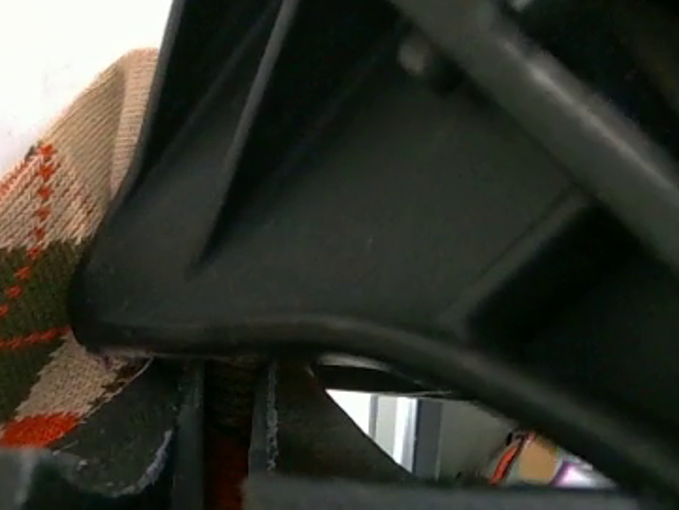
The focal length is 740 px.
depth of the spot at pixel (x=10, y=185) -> Around 12.0 cm.
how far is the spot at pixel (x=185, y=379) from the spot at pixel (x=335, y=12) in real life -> Around 5.4 cm.
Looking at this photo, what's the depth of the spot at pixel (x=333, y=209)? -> Around 8.4 cm.
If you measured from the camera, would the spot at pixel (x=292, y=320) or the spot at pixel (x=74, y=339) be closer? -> The spot at pixel (x=292, y=320).
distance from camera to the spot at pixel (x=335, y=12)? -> Around 8.1 cm.
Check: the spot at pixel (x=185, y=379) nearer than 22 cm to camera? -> Yes.
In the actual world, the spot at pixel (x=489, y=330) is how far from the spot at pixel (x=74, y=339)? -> Around 8.7 cm.
